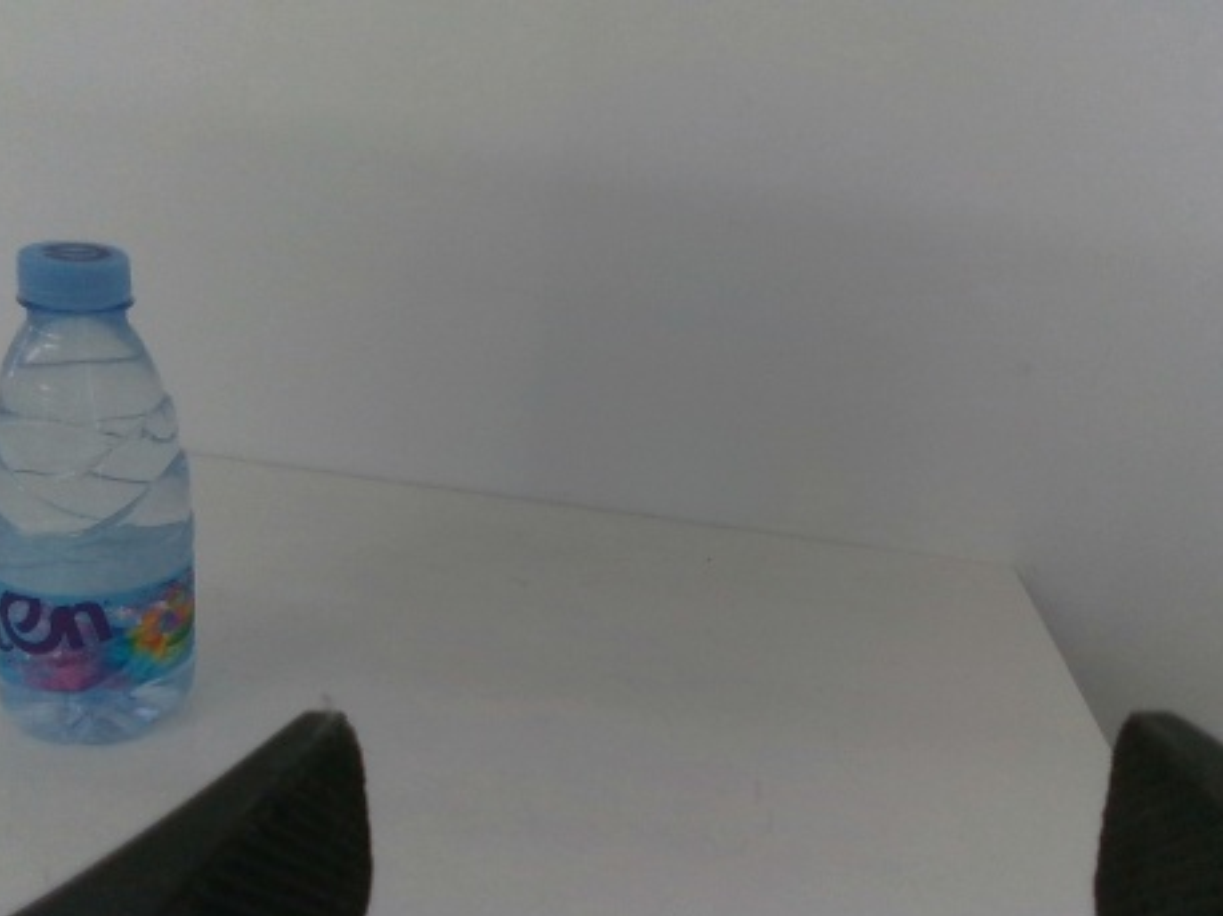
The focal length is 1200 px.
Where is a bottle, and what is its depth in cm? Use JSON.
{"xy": [81, 498], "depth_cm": 38.0}
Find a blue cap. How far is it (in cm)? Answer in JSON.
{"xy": [76, 279], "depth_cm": 36.7}
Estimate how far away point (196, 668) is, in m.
0.469
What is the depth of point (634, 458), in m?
0.649
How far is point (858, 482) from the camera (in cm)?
65.4
